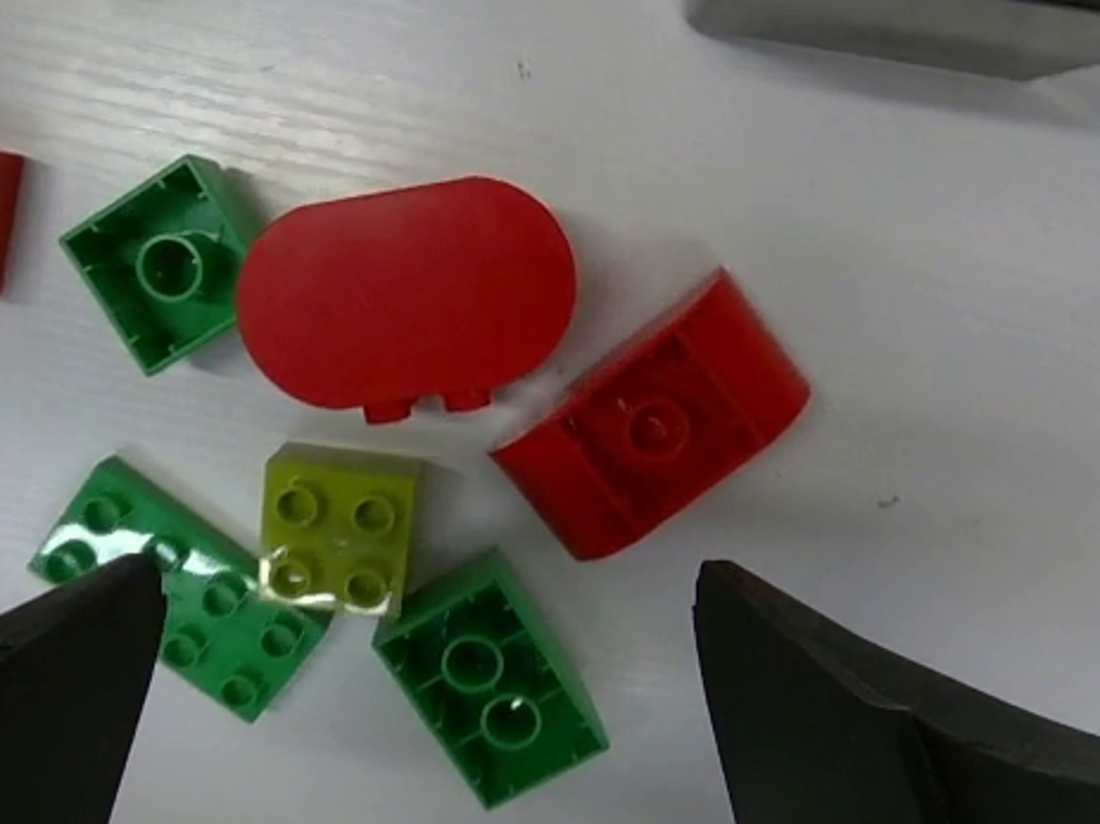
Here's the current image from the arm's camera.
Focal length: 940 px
Ignore everything else; how wide is the yellow-green lego seen at (336,521) (m)? Reply in plain English.
About 0.031 m across.
Ignore everything else; how wide is the red rounded lego seen at (388,300) (m)? Reply in plain English.
About 0.037 m across.
Ignore everything else; how wide is the green lego seen at (473,656) (m)? Reply in plain English.
About 0.033 m across.
How far into the scene is the green lego seen at (473,656), counting from the camera (m)? Reply in plain English.
About 0.206 m from the camera.
Measure longest side of the red rounded lego seen at (388,300). Use m. Reply in plain English.
Looks like 0.062 m.
